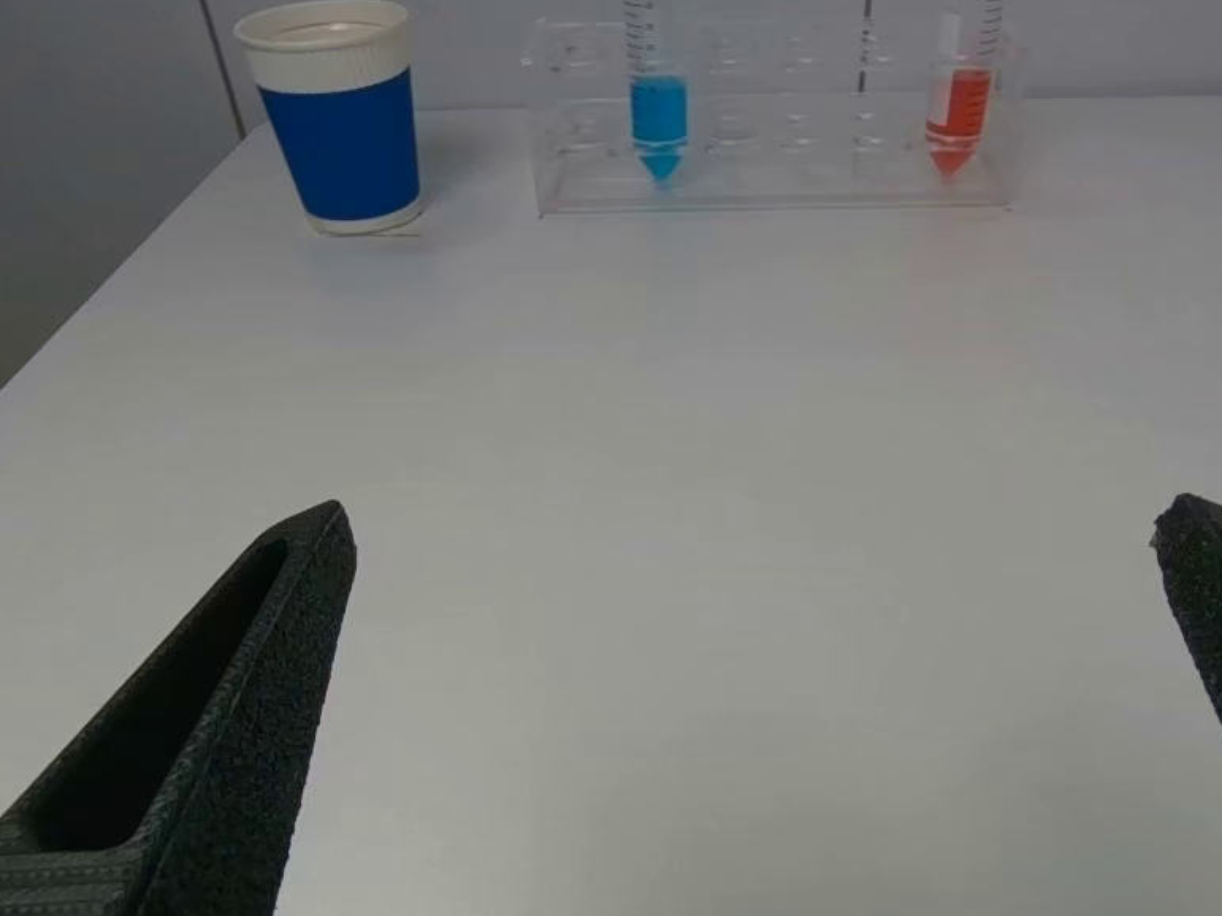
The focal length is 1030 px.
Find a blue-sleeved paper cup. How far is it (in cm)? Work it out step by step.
Location: (327, 46)
Endpoints: (271, 121), (412, 112)
Span in pixels = √((412 − 271)² + (121 − 112)²) = 141 px
Physical span ≈ 6.3 cm
Depth = focal length × physical span / span in pixels = 1030 × 6.3 / 141 = 46.0 cm
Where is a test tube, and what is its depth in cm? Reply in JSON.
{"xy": [658, 94], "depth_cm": 50.3}
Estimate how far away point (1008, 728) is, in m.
0.265
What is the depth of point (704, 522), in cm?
33.2
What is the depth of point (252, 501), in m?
0.346
